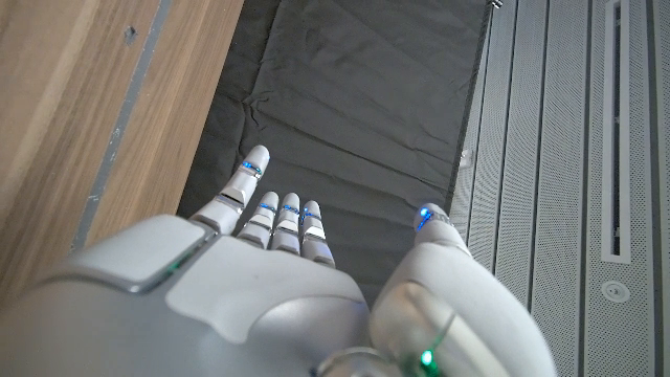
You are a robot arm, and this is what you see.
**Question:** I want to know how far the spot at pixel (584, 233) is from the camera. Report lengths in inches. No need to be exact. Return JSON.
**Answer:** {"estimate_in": 41}

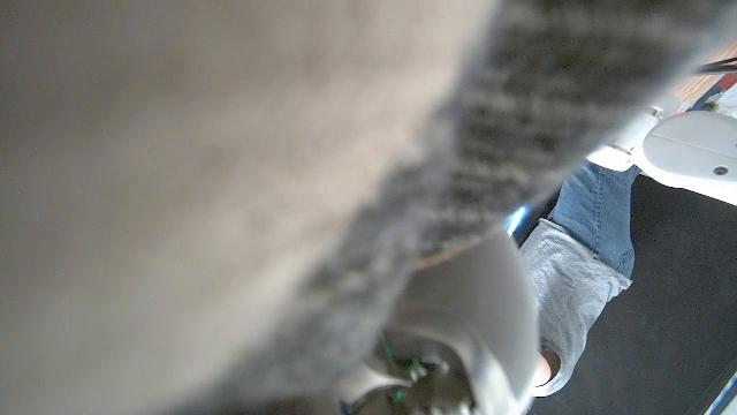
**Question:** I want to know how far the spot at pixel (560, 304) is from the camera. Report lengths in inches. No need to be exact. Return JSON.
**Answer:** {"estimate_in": 41}

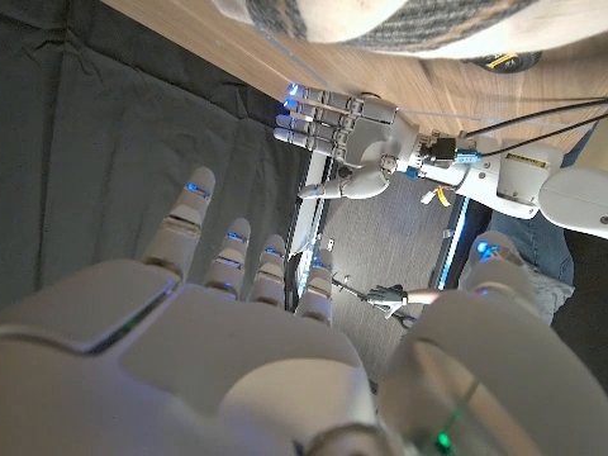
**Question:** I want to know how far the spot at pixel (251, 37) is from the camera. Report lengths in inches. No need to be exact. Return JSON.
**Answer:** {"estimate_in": 19}

